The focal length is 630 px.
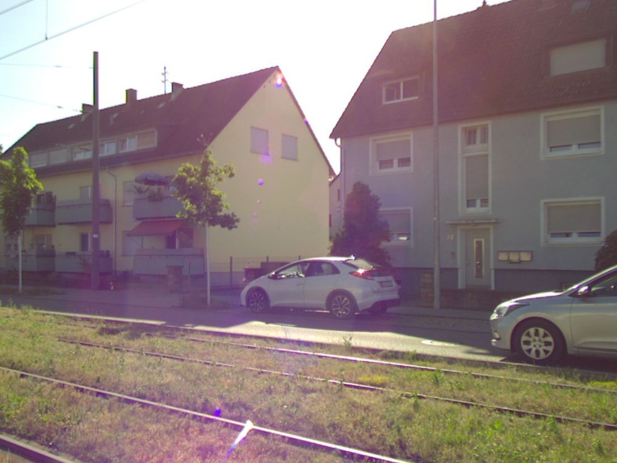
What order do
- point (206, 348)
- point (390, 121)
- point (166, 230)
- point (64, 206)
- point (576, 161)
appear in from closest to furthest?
point (206, 348) → point (576, 161) → point (390, 121) → point (166, 230) → point (64, 206)

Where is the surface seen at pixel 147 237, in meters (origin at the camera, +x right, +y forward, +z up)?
(-8.13, 30.99, -0.32)

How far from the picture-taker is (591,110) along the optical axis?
2111cm

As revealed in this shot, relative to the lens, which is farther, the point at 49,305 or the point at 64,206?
the point at 64,206

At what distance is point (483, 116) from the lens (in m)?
22.8

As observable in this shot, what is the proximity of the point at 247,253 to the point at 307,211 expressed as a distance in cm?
618

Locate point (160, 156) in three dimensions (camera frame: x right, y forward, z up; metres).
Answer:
(-7.97, 33.22, 3.88)

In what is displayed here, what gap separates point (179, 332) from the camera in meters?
13.2

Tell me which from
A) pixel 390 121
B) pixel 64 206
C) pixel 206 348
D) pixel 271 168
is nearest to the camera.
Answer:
pixel 206 348

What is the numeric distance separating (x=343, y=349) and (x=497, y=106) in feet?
48.1

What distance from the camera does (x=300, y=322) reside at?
1606 centimetres

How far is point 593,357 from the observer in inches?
330

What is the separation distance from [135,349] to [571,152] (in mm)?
16967

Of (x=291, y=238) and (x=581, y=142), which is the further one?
(x=291, y=238)

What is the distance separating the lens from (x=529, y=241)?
72.3 feet

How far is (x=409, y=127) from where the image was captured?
80.1 feet

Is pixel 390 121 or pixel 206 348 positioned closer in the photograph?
pixel 206 348

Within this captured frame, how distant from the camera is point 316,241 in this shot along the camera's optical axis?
128ft

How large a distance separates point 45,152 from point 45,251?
6232 millimetres

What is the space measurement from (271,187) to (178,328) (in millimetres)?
21742

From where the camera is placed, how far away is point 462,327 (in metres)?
14.9

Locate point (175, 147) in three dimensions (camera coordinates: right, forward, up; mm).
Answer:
(-7156, 33240, 4364)

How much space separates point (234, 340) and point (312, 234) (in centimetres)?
2675
